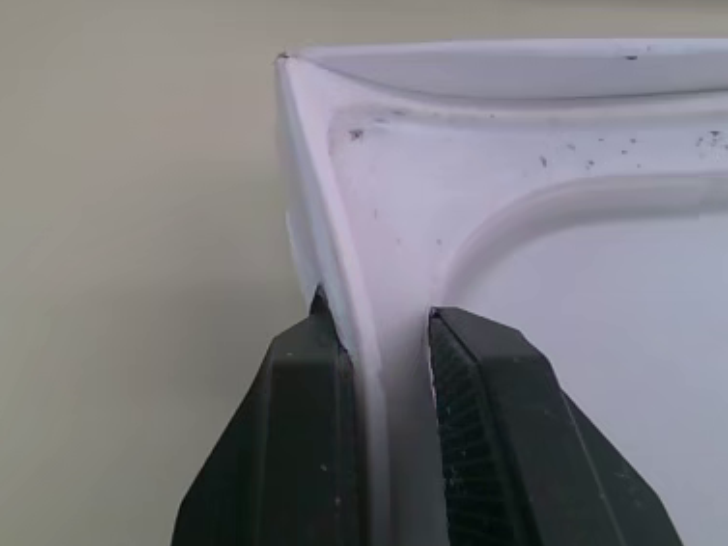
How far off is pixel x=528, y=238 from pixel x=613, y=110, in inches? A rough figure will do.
The actual distance between pixel x=613, y=110 and pixel x=528, y=238 is close to 1 inch.
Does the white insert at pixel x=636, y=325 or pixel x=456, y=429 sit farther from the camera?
Between the white insert at pixel x=636, y=325 and pixel x=456, y=429, the more distant from the lens is the white insert at pixel x=636, y=325.
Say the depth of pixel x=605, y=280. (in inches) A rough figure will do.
Looking through the camera, pixel x=605, y=280 is about 5 inches away.
